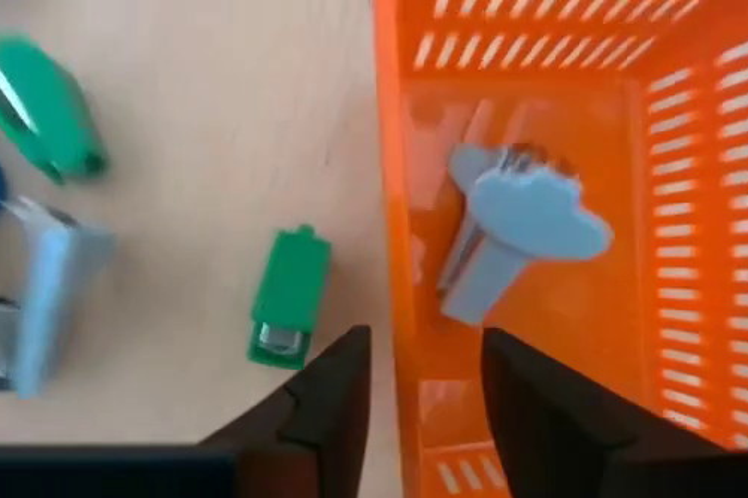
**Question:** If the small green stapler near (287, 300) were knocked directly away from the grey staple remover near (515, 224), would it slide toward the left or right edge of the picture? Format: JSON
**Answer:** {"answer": "left"}

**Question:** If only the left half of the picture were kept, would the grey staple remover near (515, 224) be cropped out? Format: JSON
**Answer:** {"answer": "yes"}

